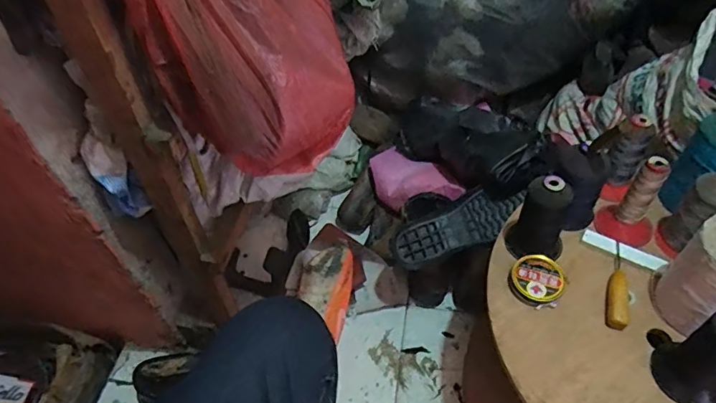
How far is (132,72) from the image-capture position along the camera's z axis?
0.496 m

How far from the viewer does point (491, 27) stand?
0.989 m

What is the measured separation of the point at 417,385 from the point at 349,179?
1.718 feet

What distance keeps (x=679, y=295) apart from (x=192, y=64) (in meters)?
0.625

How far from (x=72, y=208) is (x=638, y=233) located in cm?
80.4

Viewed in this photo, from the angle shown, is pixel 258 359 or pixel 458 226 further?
pixel 458 226

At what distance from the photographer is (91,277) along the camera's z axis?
2.607ft

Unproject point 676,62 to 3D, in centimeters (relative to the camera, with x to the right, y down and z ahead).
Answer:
(55.1, -24.1, 82.8)

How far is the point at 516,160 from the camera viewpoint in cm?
85.4

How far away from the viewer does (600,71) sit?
3.419 feet

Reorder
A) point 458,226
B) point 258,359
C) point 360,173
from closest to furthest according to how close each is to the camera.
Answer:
point 258,359 < point 458,226 < point 360,173

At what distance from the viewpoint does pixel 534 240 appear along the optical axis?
2.182 feet

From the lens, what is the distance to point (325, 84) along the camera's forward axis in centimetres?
51.4

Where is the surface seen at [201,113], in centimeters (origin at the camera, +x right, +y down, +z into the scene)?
(-16.3, -9.2, 50.2)

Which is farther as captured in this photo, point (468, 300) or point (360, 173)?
point (360, 173)

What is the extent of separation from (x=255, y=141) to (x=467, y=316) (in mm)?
660

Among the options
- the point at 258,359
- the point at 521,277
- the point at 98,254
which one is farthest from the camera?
the point at 98,254

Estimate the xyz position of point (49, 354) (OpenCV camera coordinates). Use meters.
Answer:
(-0.611, 0.303, 0.950)

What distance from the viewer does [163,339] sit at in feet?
3.065

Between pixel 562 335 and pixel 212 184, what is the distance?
0.526 metres

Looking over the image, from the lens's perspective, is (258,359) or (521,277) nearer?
(258,359)

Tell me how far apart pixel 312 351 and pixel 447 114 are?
66.9cm

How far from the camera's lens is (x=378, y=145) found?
121.2 cm
